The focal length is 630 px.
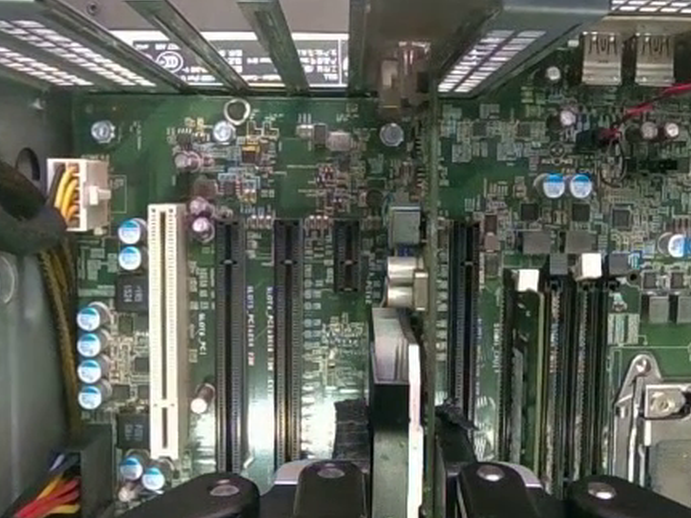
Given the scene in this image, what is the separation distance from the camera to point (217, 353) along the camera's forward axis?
224mm

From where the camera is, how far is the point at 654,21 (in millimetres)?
182

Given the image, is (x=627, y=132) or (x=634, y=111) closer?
(x=634, y=111)

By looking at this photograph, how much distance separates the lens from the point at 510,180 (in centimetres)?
22.0

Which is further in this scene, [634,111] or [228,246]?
[228,246]

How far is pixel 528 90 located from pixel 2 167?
16.7 centimetres

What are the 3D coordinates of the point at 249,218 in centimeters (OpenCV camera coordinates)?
(-3.3, -1.4, 22.2)

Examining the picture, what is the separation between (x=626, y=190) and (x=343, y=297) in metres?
0.108

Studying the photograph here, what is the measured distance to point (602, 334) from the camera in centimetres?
22.2

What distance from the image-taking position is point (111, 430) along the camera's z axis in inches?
8.90

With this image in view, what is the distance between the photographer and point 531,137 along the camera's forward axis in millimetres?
218

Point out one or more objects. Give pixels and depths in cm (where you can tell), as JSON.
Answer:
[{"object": "motherboard", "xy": [292, 138], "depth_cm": 21.9}, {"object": "gpu", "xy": [398, 395]}]

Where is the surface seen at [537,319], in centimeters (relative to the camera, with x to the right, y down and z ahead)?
(6.8, 2.2, 22.3)

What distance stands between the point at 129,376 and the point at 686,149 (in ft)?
0.700

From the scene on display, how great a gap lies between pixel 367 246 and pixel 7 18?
13.2 cm

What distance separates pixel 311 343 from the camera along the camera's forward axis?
0.226 m

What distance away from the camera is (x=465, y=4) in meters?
0.116
